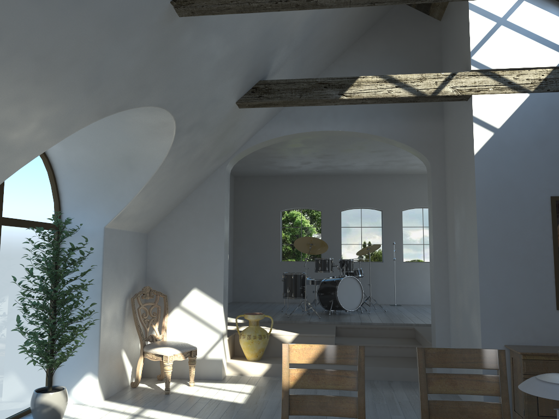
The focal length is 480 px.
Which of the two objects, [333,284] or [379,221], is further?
[379,221]

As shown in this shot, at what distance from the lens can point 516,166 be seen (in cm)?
459

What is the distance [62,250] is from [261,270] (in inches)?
284

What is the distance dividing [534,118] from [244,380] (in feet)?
14.3

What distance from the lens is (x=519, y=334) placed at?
4.44m

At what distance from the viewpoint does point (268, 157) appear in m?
9.33

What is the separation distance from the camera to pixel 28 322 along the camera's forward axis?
4.69m

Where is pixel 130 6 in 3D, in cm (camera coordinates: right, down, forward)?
(-87, -119, 284)

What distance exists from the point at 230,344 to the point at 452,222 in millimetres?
3243

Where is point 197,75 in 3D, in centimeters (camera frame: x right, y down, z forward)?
(-68, -112, 402)

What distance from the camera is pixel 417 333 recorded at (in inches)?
277

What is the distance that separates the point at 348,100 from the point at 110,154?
8.08 feet

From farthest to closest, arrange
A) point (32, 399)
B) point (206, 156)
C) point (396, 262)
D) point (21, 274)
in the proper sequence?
point (396, 262), point (206, 156), point (21, 274), point (32, 399)

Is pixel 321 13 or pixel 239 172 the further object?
pixel 239 172

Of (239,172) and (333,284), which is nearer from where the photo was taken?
(333,284)

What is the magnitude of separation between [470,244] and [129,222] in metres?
3.69

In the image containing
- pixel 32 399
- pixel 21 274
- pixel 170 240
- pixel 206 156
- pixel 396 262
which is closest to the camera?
pixel 32 399

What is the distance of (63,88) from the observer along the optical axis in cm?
298

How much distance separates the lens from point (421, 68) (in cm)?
608

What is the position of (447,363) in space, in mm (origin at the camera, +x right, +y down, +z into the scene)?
(923, 843, 2654)

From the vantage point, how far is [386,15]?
6.21 m

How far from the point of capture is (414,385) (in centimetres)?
577

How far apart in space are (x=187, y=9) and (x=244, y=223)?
8421 millimetres
